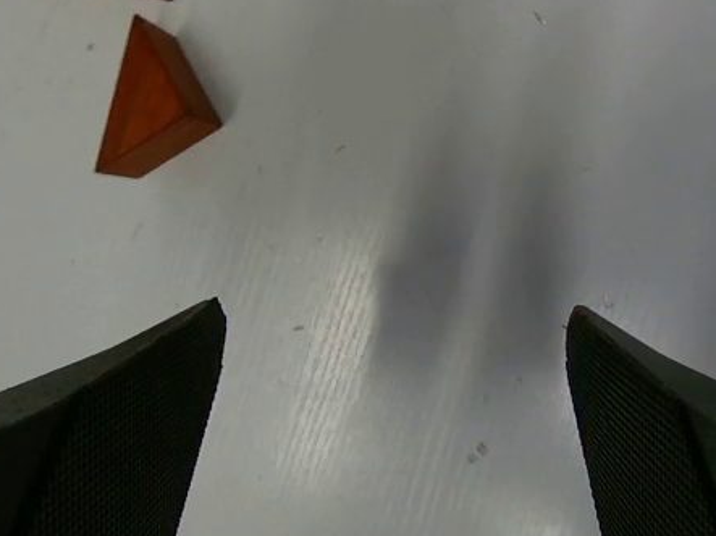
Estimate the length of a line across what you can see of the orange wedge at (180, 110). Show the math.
Actual span ≈ 3.9 cm
Endpoints: (113, 93), (221, 121)
Span in the image = √((221 − 113)² + (121 − 93)²) = 112 px
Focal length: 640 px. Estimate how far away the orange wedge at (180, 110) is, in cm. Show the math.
Distance = focal length × actual span ÷ span in the image = 640 × 3.9 ÷ 112 = 22.3 cm
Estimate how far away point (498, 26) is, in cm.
23.6
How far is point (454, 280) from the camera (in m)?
0.24
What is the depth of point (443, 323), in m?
0.24
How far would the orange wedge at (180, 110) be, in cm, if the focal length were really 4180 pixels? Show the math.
Distance = focal length × actual span ÷ span in the image = 4180 × 3.9 ÷ 112 = 145.6 cm
